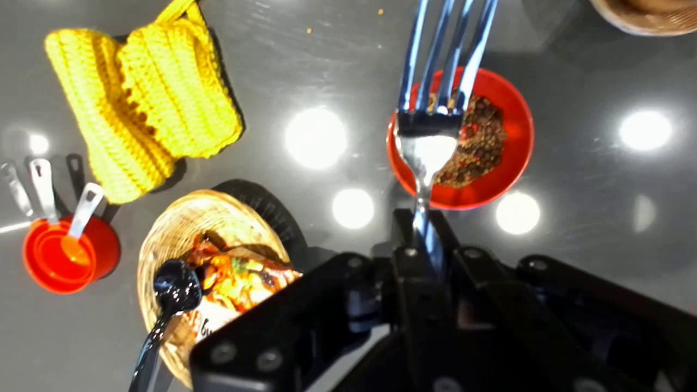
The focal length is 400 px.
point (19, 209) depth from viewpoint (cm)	50.0
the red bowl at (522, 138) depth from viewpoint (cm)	39.3
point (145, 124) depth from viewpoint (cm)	42.5
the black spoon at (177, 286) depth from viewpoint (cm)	43.5
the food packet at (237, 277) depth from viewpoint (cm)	41.7
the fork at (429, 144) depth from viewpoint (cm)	15.5
